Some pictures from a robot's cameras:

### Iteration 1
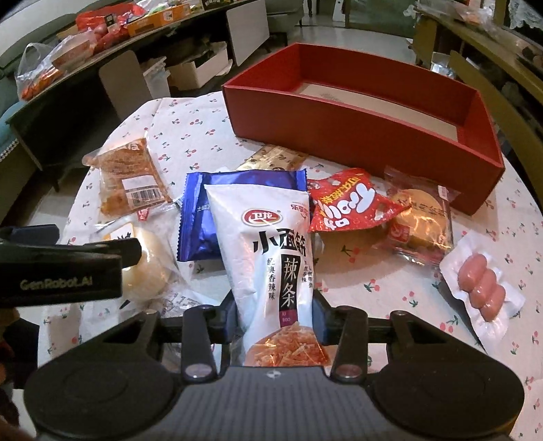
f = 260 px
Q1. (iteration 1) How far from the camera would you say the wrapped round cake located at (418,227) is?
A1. 6.9 inches


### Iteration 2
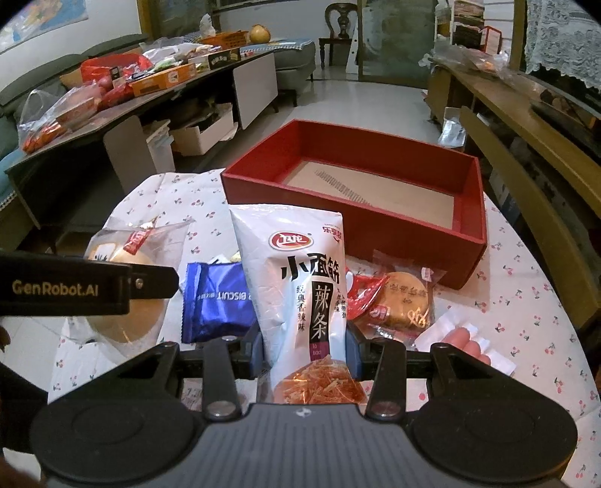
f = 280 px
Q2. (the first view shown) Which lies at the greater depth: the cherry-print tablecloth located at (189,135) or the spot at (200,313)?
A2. the cherry-print tablecloth located at (189,135)

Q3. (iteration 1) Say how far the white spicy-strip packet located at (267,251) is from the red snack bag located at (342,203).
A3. 3.8 inches


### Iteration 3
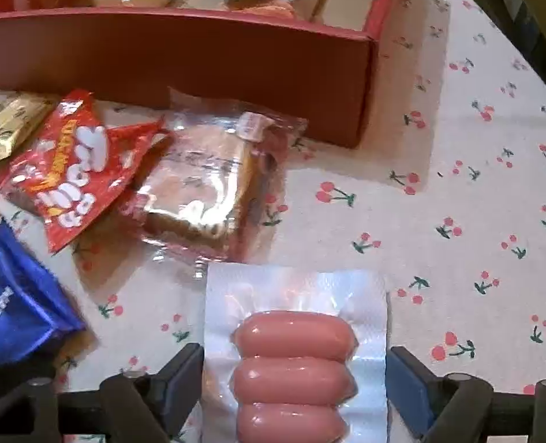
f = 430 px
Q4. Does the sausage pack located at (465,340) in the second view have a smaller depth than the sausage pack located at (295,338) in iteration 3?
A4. nope

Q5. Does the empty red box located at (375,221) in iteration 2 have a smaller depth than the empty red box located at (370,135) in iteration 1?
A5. nope

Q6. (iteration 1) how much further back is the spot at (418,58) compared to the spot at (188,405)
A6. 42.3 inches

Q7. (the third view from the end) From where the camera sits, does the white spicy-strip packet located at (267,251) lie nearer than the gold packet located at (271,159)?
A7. yep

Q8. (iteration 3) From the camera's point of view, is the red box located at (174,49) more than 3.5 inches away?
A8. yep

